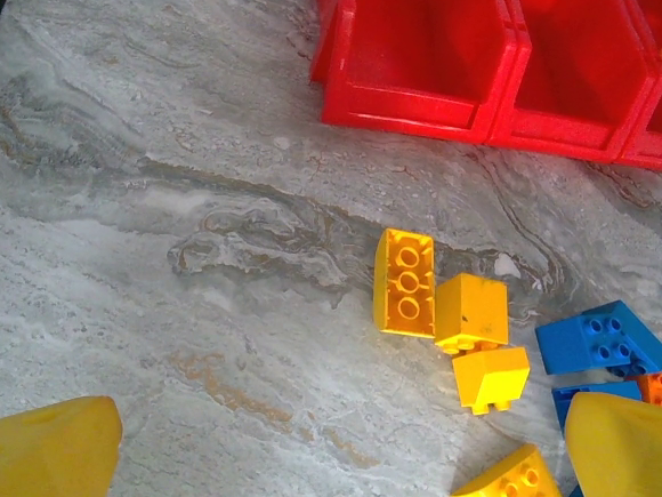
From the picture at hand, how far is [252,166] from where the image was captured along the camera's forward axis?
0.29 m

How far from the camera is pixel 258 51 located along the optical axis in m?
0.33

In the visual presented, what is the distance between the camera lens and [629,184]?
39.3cm

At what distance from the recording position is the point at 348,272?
0.921ft

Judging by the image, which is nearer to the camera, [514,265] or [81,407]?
[81,407]

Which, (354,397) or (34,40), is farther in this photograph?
(34,40)

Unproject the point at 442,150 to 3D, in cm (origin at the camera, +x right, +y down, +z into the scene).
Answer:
(8.5, -7.5, 34.2)

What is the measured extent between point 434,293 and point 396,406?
0.07 metres

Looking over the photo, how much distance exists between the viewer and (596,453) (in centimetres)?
8.2

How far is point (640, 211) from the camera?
0.38 meters

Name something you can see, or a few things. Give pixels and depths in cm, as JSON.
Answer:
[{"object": "containers", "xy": [414, 110], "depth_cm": 29.7}, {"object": "blue brick", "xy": [602, 337], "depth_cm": 27.2}]

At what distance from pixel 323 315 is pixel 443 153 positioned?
163 millimetres

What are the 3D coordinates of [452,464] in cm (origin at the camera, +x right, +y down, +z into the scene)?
(7.0, 12.4, 25.4)

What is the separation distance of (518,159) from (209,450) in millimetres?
310

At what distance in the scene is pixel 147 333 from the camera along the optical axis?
0.767 ft

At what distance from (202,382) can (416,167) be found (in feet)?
0.68

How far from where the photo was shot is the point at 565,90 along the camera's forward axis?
0.39 m

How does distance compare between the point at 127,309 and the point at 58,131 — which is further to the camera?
the point at 58,131
